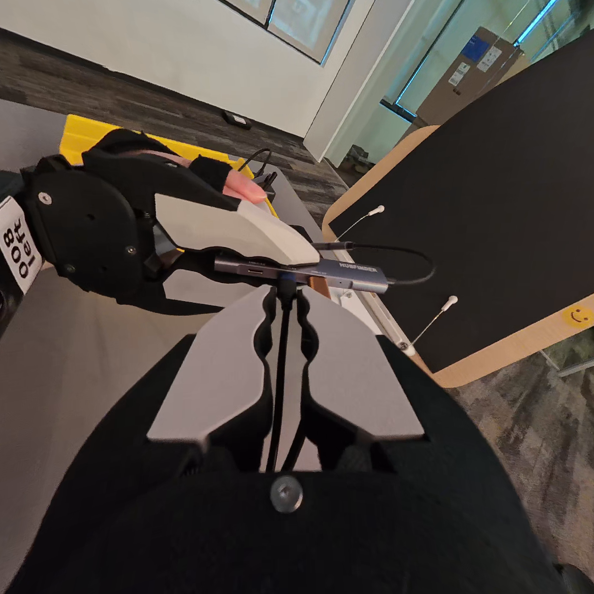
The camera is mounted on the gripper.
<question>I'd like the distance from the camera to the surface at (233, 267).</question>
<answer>About 15.5 centimetres</answer>
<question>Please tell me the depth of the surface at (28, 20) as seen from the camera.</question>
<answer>About 175.9 centimetres</answer>
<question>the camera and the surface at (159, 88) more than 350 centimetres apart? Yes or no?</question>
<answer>No</answer>
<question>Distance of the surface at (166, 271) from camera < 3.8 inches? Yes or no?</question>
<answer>No</answer>
